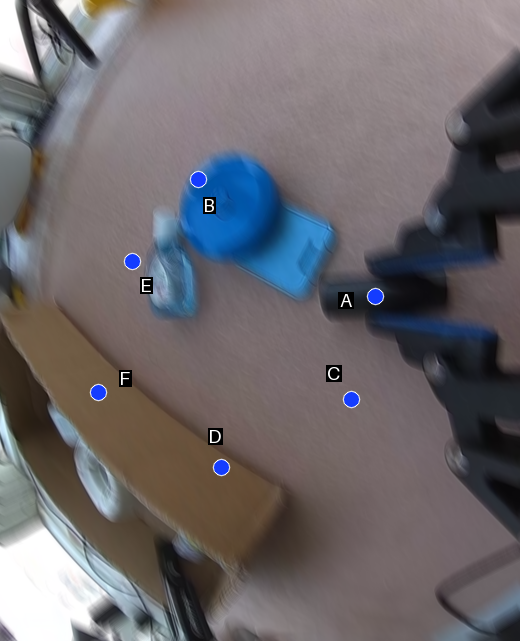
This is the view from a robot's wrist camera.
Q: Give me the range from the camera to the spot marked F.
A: 159 mm
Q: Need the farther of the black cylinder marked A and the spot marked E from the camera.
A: the spot marked E
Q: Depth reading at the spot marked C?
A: 133 mm
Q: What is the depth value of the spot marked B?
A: 132 mm
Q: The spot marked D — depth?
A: 150 mm
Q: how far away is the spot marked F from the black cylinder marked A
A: 161 mm
